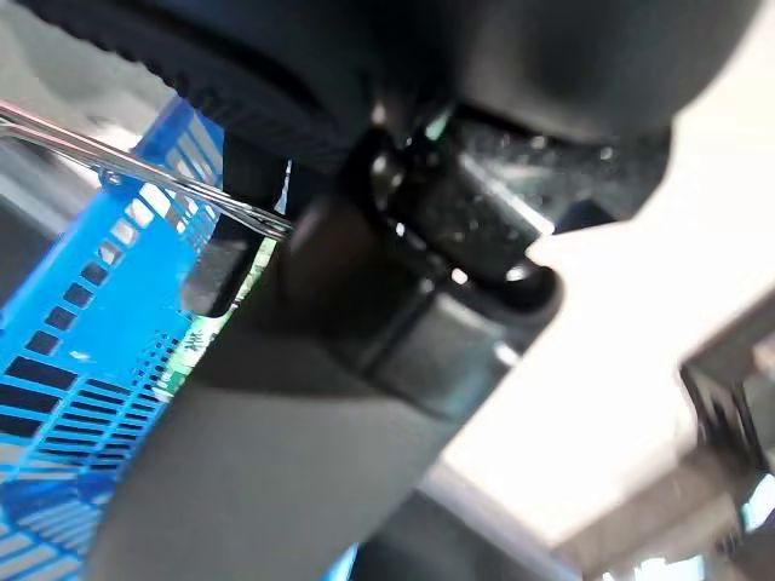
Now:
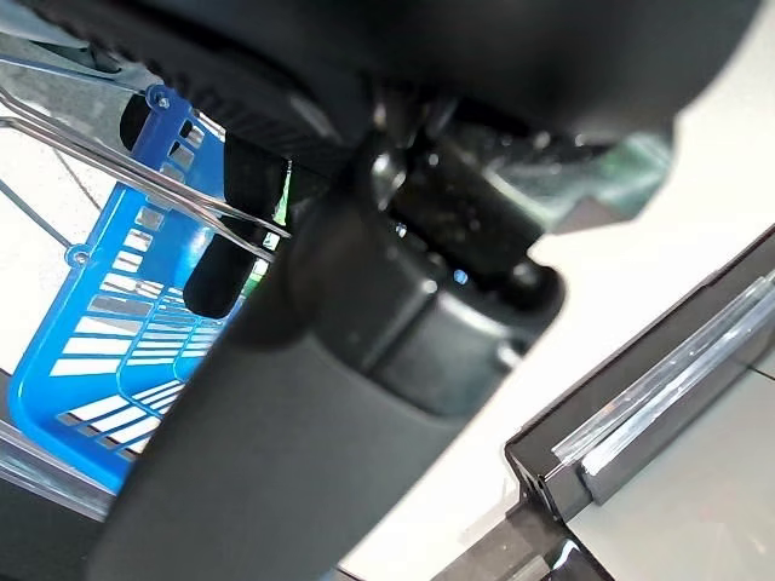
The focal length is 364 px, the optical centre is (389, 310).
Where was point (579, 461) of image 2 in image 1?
out of view
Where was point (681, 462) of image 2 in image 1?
out of view
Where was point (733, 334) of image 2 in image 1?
out of view
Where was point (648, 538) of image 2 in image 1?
out of view
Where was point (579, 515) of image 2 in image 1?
out of view
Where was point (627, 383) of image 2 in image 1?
out of view
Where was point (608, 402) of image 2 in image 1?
out of view
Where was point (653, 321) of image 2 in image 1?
out of view
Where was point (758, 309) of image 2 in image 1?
out of view
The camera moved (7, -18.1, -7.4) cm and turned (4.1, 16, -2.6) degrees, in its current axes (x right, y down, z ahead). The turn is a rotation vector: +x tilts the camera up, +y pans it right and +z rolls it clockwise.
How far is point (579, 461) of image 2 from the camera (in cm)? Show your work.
In image 1: out of view, so can't triangulate
Depth ≈ 95.5 cm
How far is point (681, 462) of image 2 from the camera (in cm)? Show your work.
In image 1: out of view, so can't triangulate
Depth ≈ 109.5 cm
